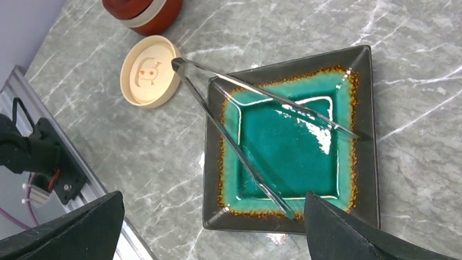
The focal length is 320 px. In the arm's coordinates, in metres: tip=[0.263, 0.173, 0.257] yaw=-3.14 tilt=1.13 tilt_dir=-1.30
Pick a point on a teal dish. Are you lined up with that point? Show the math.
Teal dish: at (361, 90)
Spot straight below the gripper: (324, 213)
Error right in the image ~ 0.051 m
Error up in the image ~ 0.129 m
Image right, in the arm's axes = (cos(yaw), sin(yaw)) = (cos(-3.14), sin(-3.14)) = (-1.000, -0.002)
Image up, in the arm's axes = (-sin(yaw), cos(yaw)) = (0.002, -1.000)
Move = error right * image right + error up * image up = 0.051 * (-1.000, -0.002) + 0.129 * (0.002, -1.000) = (-0.051, -0.129) m
Target = tip + move = (0.263, 0.173) + (-0.051, -0.129) = (0.212, 0.044) m
Distance to move = sqrt((-0.051)**2 + (-0.129)**2) = 0.139 m
Lined up (within 0.02 m)? 0.139 >= 0.02, so no
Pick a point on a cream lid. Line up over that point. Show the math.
Cream lid: at (150, 71)
Spot straight below the gripper: (324, 213)
Error right in the image ~ -0.263 m
Error up in the image ~ 0.230 m
Image right, in the arm's axes = (cos(yaw), sin(yaw)) = (cos(-3.14), sin(-3.14)) = (-1.000, -0.002)
Image up, in the arm's axes = (-sin(yaw), cos(yaw)) = (0.002, -1.000)
Move = error right * image right + error up * image up = -0.263 * (-1.000, -0.002) + 0.230 * (0.002, -1.000) = (0.263, -0.229) m
Target = tip + move = (0.263, 0.173) + (0.263, -0.229) = (0.526, -0.056) m
Distance to move = sqrt(0.263**2 + (-0.229)**2) = 0.349 m
Lined up already (within 0.02 m)? 0.349 >= 0.02, so no
